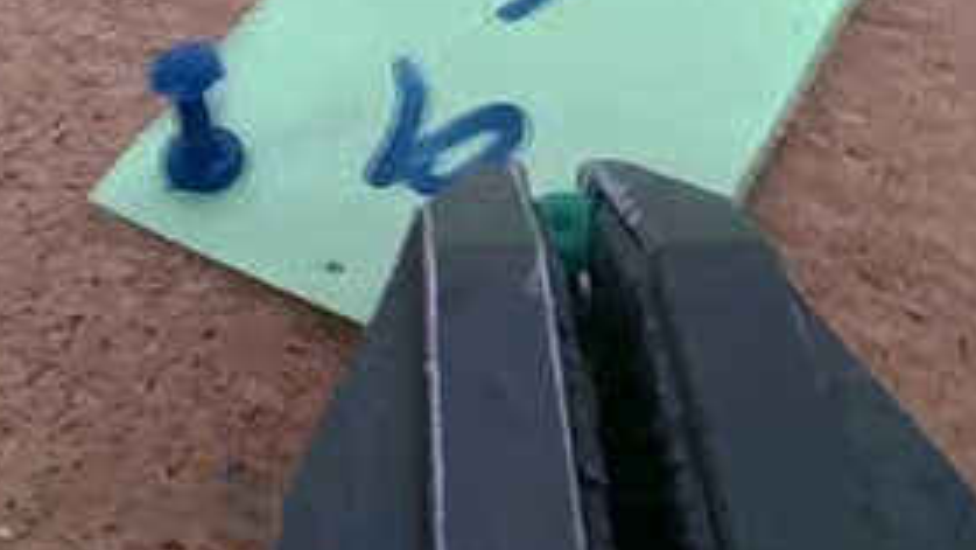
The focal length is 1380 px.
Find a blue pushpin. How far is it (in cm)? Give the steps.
Location: (204, 162)
Opposite edges: (185, 42), (208, 191)
Size in pixels = sqrt((208 - 185)^2 + (191 - 42)^2) = 151 px
Actual size: about 1.4 cm
Distance = focal length * actual size / size in pixels = 1380 * 1.4 / 151 = 12.8 cm
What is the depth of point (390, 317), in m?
0.080
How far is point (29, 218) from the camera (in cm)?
12.6
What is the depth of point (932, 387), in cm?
10.2
